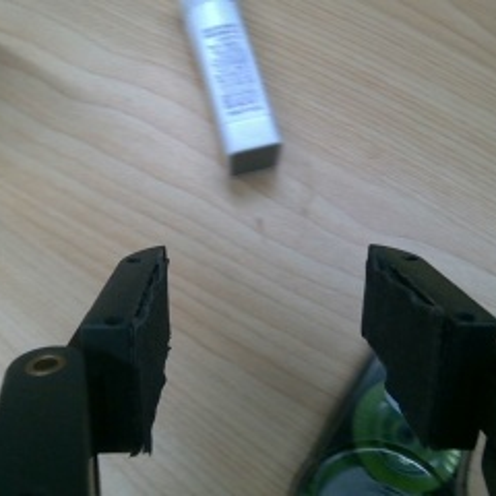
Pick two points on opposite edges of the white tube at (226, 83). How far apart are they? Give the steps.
Real size ≈ 1.9 cm
Endpoints: (207, 90), (258, 74)
Size in the image = √((258 - 207)² + (90 - 74)²) = 53 px
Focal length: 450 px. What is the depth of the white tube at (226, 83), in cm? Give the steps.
Distance from the camera = focal length · real size / size in the image = 450 · 1.9 / 53 = 16.1 cm
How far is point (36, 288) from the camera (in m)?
0.158
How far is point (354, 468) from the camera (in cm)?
12.9
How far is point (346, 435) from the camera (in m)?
0.132
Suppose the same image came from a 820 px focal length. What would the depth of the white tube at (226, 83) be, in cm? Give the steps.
Distance from the camera = focal length · real size / size in the image = 820 · 1.9 / 53 = 29.4 cm
